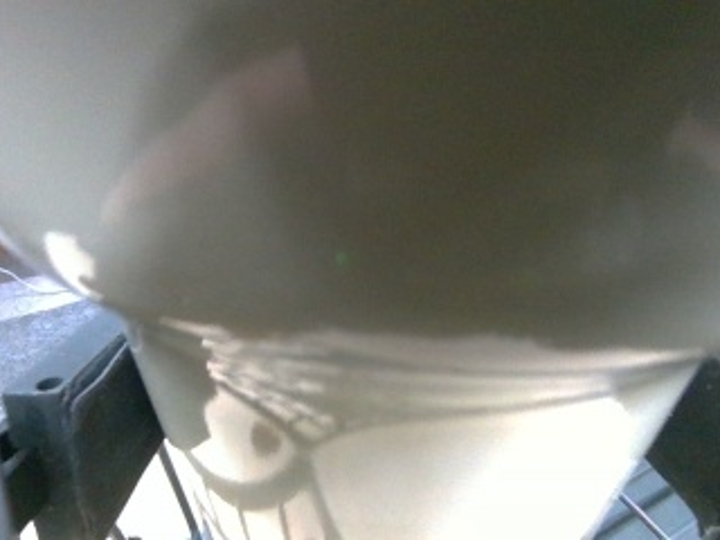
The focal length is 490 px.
Tell me the distance from the camera to the spot at pixel column 70, row 498.
A. 14 cm
B. 7 cm
B. 7 cm
depth from camera for the spot at pixel column 5, row 273
A. 94 cm
B. 61 cm
C. 223 cm
D. 145 cm
D. 145 cm
is the spot at pixel column 23, row 309 closer than 100 cm to the camera
A. Yes
B. No
B. No
depth from camera for the spot at pixel column 52, row 430
A. 6 cm
B. 3 cm
A. 6 cm
For this image, determine the depth of the spot at pixel column 48, row 473.
A. 13 cm
B. 7 cm
C. 3 cm
D. 26 cm
B. 7 cm
